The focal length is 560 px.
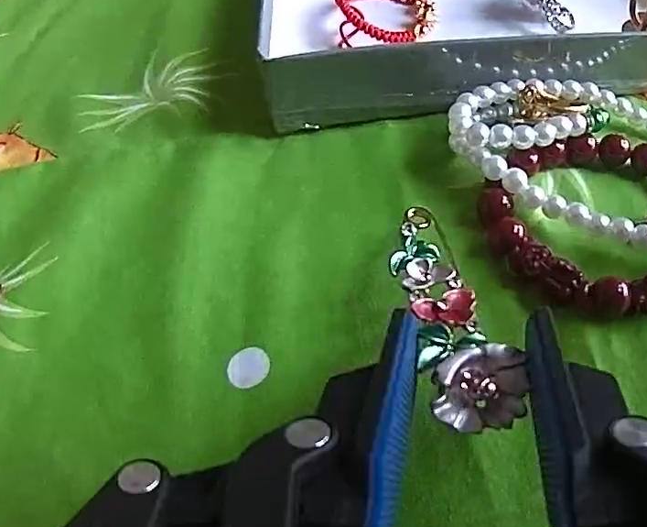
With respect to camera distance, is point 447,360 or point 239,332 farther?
point 239,332

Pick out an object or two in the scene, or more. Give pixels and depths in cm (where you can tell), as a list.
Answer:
- grey box (384, 86): 19.4 cm
- dark red bead bracelet (604, 247)
- green cloth (128, 173): 20.9 cm
- flower brooch (453, 347): 12.4 cm

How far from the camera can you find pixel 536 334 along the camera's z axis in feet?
0.350

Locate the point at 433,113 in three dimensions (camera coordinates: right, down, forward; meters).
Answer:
(0.041, -0.057, 0.207)

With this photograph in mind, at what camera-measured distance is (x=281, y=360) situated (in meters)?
0.157

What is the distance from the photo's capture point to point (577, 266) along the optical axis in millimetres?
158

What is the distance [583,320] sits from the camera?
148 millimetres

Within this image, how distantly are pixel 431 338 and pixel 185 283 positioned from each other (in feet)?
0.276

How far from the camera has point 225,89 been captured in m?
0.233

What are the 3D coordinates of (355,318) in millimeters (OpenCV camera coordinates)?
(9, 16, 161)

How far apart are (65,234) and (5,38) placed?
0.207 meters

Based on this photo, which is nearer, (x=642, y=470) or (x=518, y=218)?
(x=642, y=470)

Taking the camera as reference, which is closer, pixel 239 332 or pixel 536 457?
pixel 536 457

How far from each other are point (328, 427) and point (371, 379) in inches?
0.68

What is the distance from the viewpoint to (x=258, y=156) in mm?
206

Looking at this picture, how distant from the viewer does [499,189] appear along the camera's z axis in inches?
6.71

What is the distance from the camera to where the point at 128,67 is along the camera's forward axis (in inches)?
10.12

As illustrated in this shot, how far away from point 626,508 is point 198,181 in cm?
17.3
